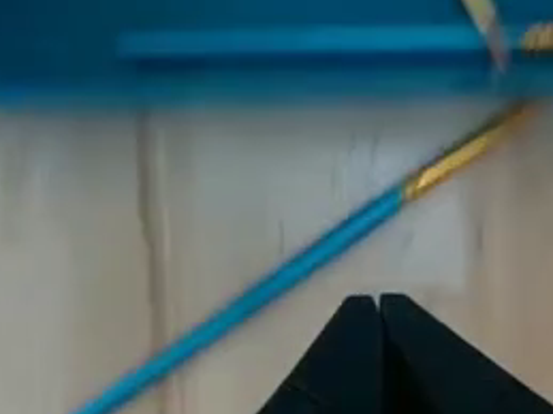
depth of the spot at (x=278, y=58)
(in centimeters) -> 22.2 centimeters
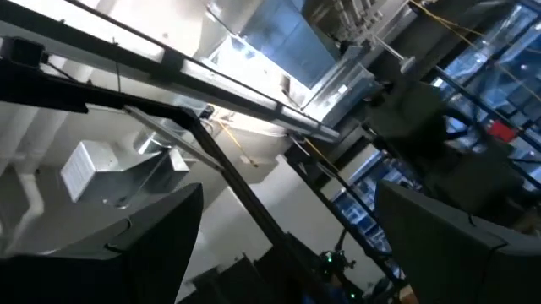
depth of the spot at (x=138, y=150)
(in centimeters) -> 224.4 centimeters
